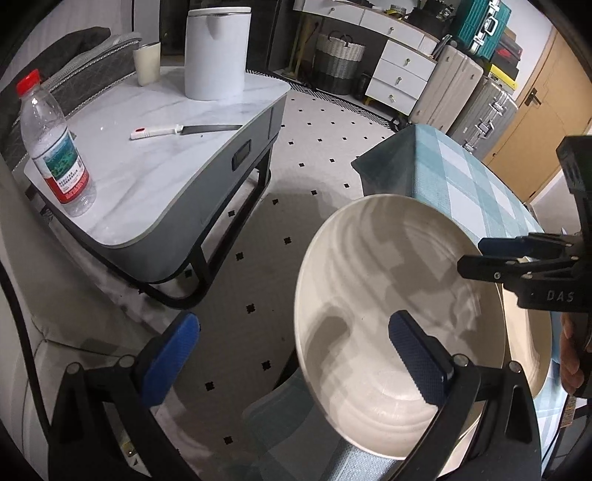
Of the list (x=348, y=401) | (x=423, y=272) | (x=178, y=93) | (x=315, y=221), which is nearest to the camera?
(x=348, y=401)

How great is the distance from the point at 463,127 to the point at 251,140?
150.8 cm

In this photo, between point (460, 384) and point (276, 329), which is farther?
point (276, 329)

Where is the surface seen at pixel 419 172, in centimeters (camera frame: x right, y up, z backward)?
(15.9, 9.2, -24.6)

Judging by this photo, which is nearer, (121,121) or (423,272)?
(423,272)

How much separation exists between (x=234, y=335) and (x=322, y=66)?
164.4 cm

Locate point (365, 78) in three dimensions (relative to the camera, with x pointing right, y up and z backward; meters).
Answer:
(0.495, 1.158, -1.199)

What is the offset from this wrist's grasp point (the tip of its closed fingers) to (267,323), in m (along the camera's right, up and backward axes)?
(-0.065, -0.160, -0.409)

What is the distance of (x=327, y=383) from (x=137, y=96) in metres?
0.690

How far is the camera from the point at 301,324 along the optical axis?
0.354 ft

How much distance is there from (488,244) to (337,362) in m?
0.188

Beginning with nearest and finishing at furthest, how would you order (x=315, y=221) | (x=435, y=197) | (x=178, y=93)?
(x=435, y=197)
(x=178, y=93)
(x=315, y=221)

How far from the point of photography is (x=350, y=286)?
145 mm

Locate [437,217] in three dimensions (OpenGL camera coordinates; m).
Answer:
(0.125, 0.025, -0.169)

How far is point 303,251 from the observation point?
2.171ft

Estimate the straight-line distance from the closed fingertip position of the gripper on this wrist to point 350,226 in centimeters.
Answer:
6.6

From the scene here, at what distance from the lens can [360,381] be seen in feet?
0.382

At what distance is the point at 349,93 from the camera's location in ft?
4.485

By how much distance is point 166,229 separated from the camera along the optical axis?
0.270 m

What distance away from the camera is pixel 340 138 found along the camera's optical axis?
3.350ft

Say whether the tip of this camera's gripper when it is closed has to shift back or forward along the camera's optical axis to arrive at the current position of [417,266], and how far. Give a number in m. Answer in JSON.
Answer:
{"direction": "forward", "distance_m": 0.035}

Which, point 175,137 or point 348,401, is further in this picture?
point 175,137

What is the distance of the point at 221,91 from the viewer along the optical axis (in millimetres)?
388

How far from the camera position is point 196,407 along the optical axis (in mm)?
396

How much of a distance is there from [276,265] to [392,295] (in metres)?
0.484

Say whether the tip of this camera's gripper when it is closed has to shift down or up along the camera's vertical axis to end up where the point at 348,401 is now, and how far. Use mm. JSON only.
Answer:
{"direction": "down", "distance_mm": 55}

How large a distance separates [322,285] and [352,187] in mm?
787
